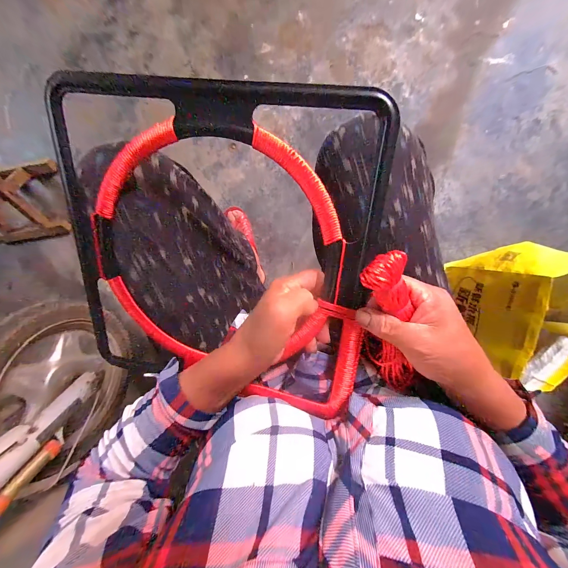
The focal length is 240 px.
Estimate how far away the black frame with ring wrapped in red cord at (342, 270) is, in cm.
25.3
